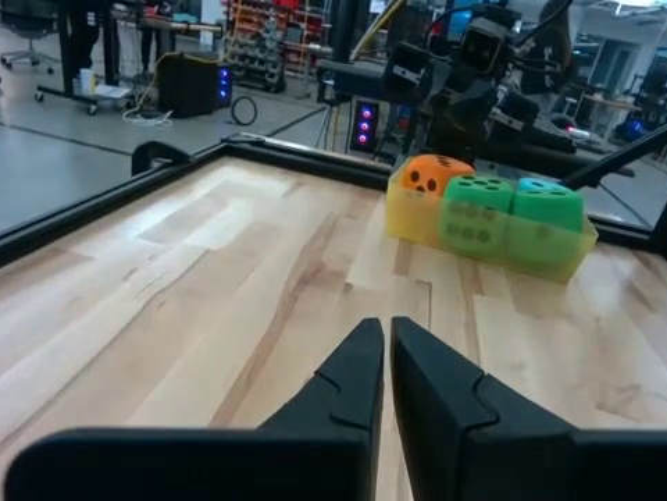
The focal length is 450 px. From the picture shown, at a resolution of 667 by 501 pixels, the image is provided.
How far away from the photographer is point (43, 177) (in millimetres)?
2790

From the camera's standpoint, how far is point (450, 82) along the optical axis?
0.513m

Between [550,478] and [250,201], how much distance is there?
59.0cm

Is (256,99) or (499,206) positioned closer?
(499,206)

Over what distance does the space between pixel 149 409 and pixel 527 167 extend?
39.53 inches

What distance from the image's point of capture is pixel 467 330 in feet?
1.345

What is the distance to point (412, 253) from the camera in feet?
1.769

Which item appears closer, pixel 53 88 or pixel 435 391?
pixel 435 391

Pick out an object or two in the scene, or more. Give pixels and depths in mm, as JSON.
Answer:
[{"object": "green die", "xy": [475, 215], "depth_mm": 529}, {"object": "orange die", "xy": [427, 178], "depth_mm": 622}, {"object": "teal die", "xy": [548, 208], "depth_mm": 514}]

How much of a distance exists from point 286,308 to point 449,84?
319 mm

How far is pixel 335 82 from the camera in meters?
1.168

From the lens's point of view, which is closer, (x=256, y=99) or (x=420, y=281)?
(x=420, y=281)

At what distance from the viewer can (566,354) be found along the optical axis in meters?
0.400

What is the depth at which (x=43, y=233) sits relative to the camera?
16.61 inches

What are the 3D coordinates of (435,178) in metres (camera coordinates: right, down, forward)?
(0.141, -0.098, 0.616)

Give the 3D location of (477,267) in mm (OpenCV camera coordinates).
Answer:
(173, 21, 536)

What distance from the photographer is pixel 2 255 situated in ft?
1.256

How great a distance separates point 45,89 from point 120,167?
6.901 ft
